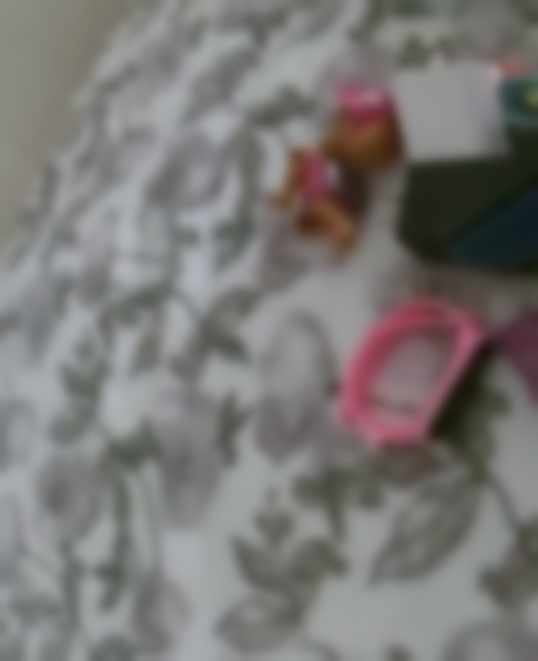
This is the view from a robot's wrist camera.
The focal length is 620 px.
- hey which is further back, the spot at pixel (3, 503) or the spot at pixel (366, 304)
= spot at pixel (3, 503)
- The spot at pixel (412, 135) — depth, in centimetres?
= 24.7
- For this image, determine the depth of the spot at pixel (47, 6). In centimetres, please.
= 47.4
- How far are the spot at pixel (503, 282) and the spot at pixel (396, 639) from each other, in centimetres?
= 14.9
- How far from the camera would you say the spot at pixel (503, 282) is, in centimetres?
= 23.4
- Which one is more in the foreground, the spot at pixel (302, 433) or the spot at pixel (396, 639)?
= spot at pixel (396, 639)
